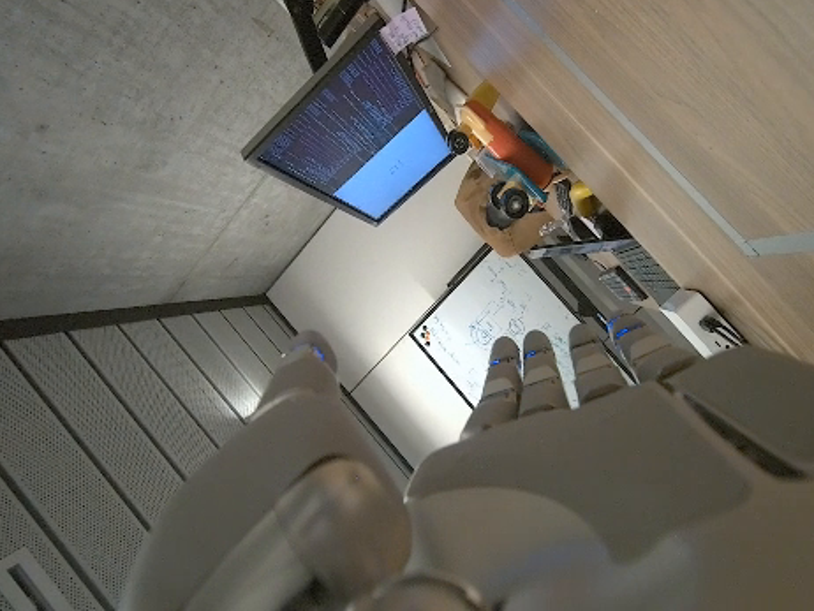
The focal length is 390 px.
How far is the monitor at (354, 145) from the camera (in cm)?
91.6
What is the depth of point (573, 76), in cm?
42.2
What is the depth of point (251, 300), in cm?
257.9
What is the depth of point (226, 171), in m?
1.649
